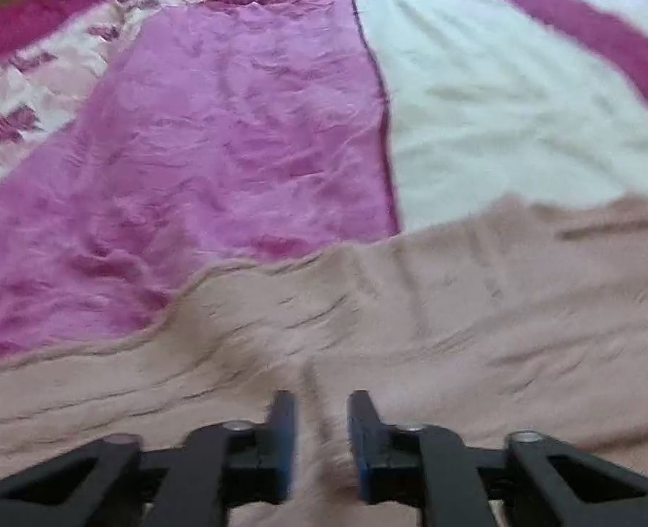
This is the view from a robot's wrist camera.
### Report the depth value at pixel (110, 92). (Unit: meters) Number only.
0.576

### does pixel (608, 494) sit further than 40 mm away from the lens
Yes

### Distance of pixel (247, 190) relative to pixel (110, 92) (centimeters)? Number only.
29.6

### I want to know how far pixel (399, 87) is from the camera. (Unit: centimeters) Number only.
52.8

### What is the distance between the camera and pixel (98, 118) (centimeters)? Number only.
53.8

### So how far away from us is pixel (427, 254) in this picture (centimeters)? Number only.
31.8

